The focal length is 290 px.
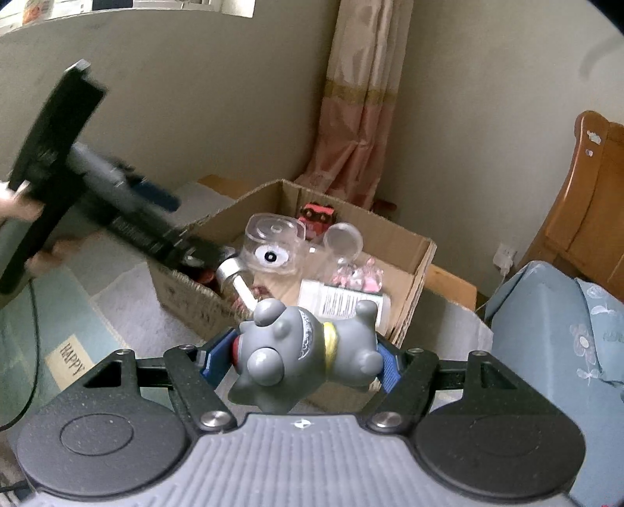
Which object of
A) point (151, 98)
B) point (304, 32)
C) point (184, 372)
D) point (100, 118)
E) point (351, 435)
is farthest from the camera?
point (304, 32)

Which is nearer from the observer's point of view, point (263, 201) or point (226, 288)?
point (226, 288)

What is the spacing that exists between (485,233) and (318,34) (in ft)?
3.26

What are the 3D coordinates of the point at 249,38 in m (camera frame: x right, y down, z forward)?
(-0.117, -0.519, 0.504)

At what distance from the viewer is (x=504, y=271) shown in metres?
1.01

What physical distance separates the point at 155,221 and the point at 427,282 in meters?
0.38

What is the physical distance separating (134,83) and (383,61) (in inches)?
26.19

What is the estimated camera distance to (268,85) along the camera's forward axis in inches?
25.66

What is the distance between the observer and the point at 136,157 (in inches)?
17.78

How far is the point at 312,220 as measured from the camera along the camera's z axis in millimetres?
405

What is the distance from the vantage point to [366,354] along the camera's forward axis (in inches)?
4.34

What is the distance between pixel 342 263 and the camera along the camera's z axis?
15.29 inches

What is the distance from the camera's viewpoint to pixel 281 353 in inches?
4.23

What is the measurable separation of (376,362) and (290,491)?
0.08 metres

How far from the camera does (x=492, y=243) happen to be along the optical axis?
1.05 meters

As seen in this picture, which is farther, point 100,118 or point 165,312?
point 100,118

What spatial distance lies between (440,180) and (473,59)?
0.53 m

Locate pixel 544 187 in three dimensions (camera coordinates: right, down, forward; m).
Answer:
(0.943, -0.308, 0.805)

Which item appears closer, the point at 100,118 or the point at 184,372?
the point at 184,372

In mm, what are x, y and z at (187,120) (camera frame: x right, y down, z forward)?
(-233, -299, 509)

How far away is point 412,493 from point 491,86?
3.973 feet

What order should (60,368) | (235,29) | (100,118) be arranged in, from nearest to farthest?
(60,368), (100,118), (235,29)

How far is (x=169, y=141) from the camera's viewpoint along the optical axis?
0.50 m
